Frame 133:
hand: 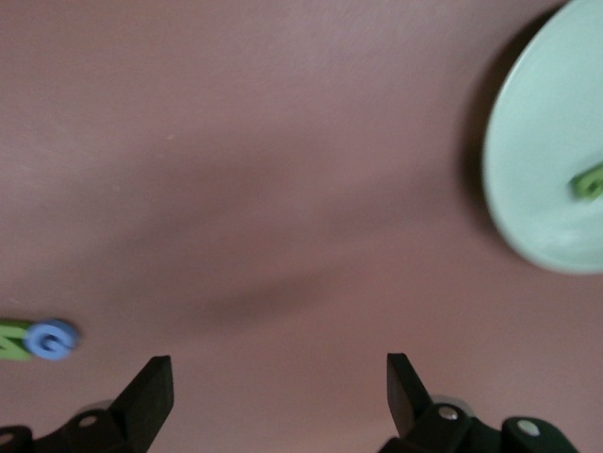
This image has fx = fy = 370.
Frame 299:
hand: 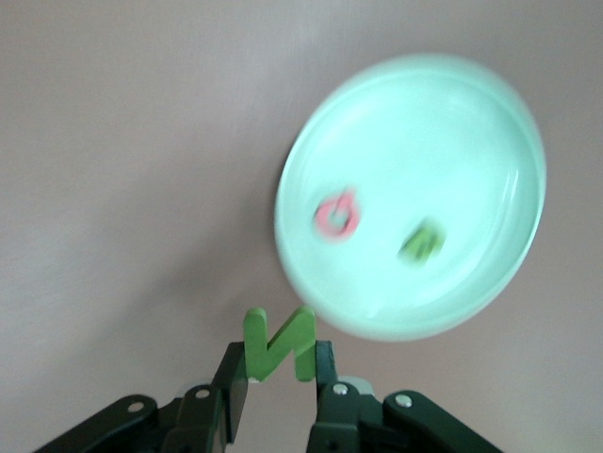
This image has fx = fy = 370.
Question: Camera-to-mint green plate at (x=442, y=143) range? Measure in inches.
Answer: 10.6 inches

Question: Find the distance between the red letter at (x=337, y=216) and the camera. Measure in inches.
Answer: 10.8 inches

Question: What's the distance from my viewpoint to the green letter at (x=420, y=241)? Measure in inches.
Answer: 11.2 inches

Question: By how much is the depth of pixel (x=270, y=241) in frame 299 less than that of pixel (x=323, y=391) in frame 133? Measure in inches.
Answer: 1.8 inches

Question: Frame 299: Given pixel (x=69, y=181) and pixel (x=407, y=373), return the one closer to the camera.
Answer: Pixel (x=69, y=181)

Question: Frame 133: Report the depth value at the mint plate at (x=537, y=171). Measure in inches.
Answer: 10.5 inches

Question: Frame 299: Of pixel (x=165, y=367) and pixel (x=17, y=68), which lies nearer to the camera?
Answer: Pixel (x=17, y=68)

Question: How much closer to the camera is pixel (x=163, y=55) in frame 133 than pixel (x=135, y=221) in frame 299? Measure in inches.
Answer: 1.4 inches

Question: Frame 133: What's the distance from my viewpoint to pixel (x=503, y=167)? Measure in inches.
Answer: 10.3 inches

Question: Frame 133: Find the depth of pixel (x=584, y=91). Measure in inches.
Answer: 9.9 inches

